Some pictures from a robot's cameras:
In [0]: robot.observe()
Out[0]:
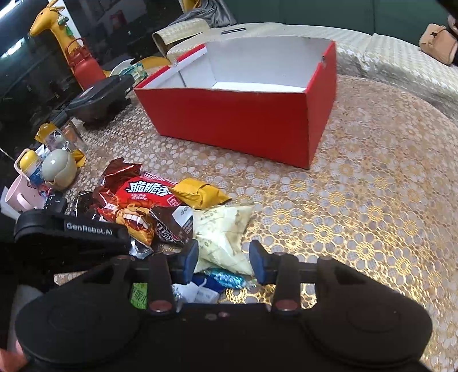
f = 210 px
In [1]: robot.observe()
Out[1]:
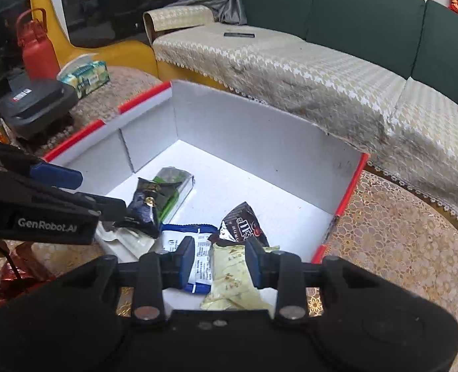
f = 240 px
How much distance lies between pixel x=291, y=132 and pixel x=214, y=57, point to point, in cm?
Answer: 88.8 centimetres
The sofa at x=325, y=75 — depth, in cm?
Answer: 75.1 centimetres
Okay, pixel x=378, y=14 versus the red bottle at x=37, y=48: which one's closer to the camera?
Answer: the red bottle at x=37, y=48
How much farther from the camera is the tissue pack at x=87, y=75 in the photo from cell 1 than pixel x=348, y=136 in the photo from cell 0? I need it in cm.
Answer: 27.4 centimetres
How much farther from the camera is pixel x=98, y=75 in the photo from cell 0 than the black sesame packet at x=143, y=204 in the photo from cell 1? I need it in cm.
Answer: 34.7 centimetres
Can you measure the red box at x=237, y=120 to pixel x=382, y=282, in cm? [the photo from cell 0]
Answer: 23.1 centimetres
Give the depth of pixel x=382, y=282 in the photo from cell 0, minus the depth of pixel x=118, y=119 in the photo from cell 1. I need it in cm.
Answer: -13.0 centimetres
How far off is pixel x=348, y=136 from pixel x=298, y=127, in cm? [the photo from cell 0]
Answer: 12.0 centimetres
